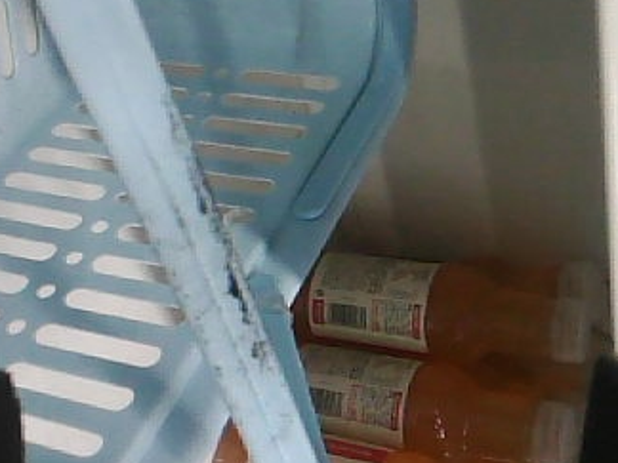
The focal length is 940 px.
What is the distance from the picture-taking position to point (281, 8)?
1.280 ft

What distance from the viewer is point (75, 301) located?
31.4 centimetres

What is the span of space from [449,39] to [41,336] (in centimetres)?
36.6

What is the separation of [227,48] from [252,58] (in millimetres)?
13

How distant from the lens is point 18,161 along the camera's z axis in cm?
39.4

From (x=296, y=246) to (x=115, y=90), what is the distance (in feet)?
0.574

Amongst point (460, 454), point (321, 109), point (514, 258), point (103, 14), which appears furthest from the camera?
point (514, 258)

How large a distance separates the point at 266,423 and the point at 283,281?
0.115 metres

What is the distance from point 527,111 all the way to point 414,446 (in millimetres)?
222

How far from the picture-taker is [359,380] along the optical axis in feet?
1.882

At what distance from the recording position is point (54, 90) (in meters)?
0.421

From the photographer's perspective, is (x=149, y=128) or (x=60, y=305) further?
(x=60, y=305)

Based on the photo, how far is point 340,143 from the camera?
1.165 feet

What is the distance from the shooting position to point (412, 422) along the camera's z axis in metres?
0.555

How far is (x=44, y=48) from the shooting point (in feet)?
1.384

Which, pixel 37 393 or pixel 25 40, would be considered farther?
pixel 25 40

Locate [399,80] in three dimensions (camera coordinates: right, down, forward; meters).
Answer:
(0.037, -0.061, 0.377)

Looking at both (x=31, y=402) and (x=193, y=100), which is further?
(x=193, y=100)

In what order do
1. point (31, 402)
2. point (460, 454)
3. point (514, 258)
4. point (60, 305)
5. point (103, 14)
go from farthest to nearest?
point (514, 258), point (460, 454), point (60, 305), point (31, 402), point (103, 14)

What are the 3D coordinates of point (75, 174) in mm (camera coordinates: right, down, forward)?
(-94, -23, 376)

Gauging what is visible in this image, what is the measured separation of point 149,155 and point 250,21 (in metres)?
0.249

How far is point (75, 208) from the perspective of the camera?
35.8 centimetres

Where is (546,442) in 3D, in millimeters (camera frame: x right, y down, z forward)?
(138, 123, 555)
